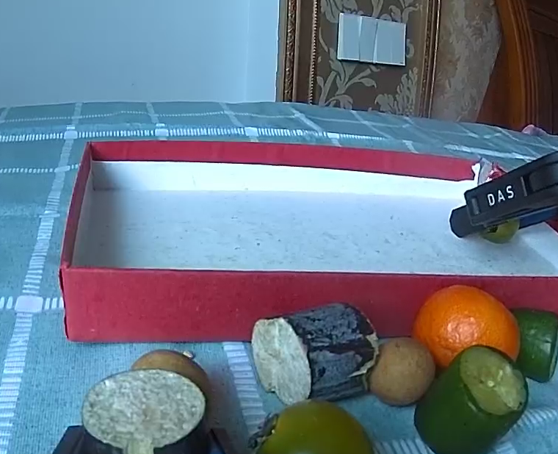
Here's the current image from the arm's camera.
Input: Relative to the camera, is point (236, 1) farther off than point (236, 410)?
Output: yes
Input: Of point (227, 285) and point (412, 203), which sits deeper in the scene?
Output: point (412, 203)
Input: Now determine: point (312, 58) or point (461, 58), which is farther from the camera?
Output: point (461, 58)
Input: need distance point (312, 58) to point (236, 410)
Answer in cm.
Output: approx. 84.6 centimeters
